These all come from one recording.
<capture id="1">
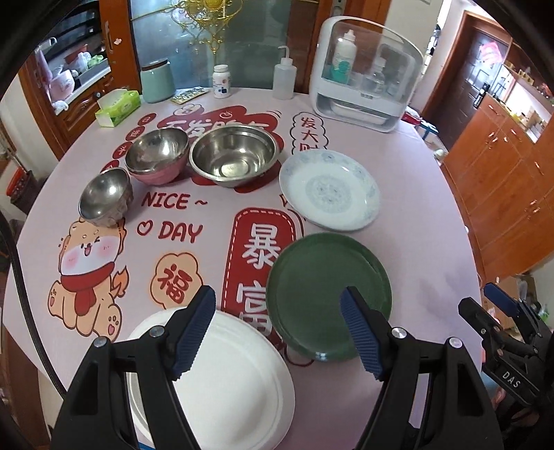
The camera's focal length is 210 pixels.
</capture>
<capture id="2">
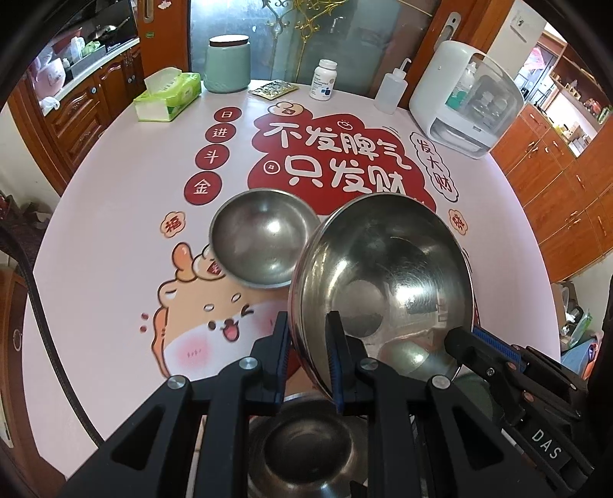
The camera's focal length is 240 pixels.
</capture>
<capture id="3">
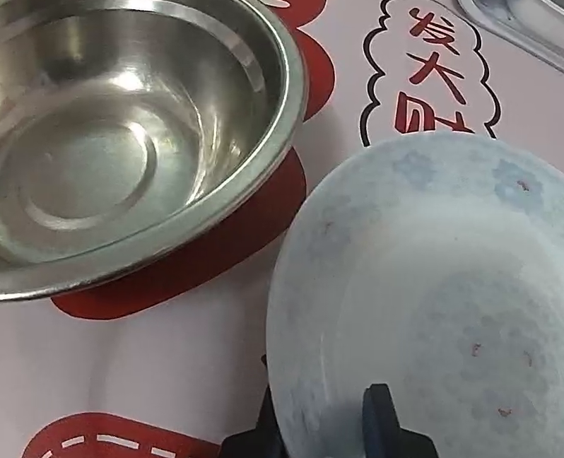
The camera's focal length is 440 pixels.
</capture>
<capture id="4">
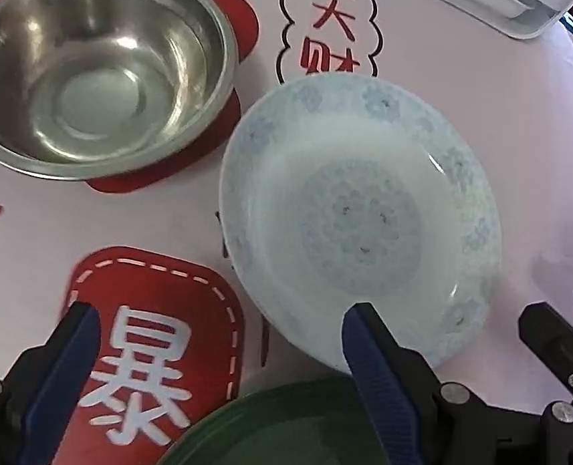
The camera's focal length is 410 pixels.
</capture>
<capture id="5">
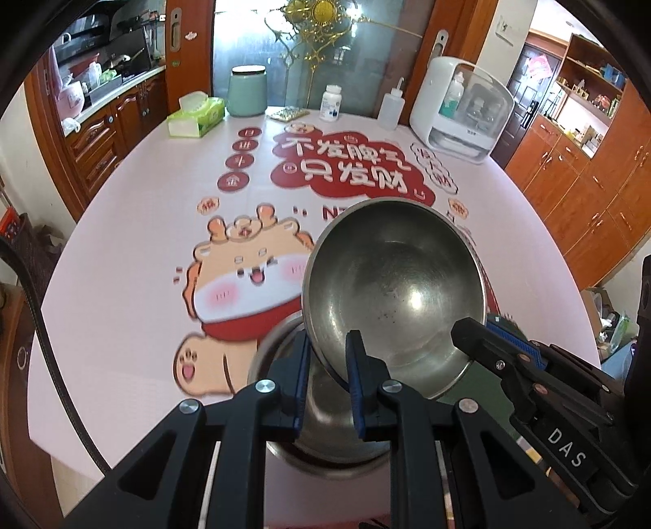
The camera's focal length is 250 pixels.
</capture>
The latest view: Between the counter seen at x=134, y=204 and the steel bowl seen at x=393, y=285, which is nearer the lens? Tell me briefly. It looks like the steel bowl is nearer.
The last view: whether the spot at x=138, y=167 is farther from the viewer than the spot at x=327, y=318 yep
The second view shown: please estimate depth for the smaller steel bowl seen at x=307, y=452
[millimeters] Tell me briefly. Close to 187 millimetres.
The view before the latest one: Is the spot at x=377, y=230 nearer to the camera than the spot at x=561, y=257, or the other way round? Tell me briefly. That's the spot at x=377, y=230.
